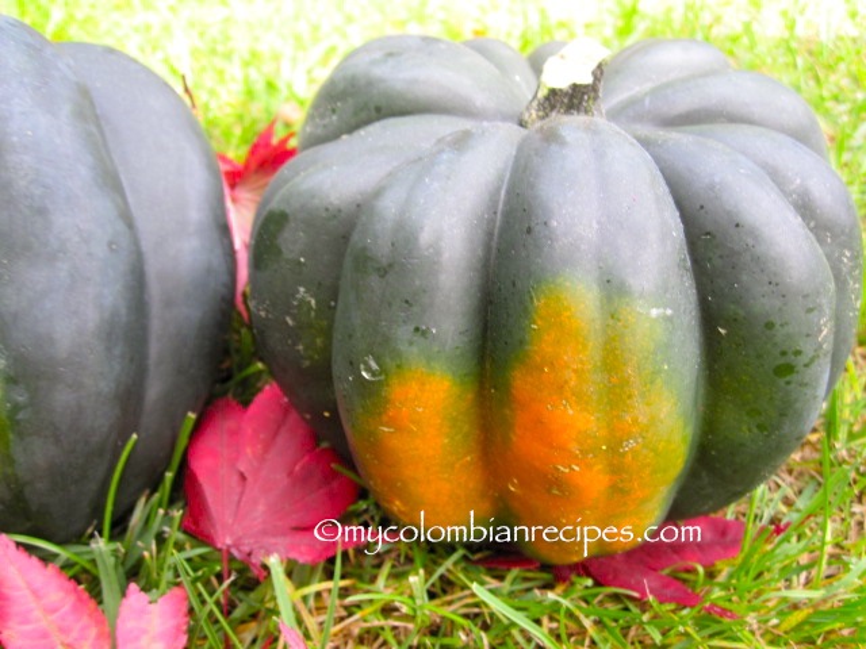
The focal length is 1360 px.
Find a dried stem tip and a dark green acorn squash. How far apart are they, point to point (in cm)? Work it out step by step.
Dried stem tip: pixel (568, 83), depth ~ 30.0 cm
Dark green acorn squash: pixel (559, 280), depth ~ 27.3 cm
Gap in the image plane ~ 4.5 cm
Depth gap = 30.0 - 27.3 = 2.7 cm
Straight-line distance = sqrt(gap in the image plane**2 + depth gap**2) = sqrt(4.5**2 + 2.7**2) = 5.2 cm
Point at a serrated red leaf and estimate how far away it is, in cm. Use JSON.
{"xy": [251, 195], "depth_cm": 40.8}
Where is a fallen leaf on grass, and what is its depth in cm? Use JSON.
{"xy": [651, 563], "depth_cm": 33.1}
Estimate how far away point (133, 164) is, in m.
0.321
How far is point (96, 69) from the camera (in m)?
0.334
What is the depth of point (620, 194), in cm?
27.8
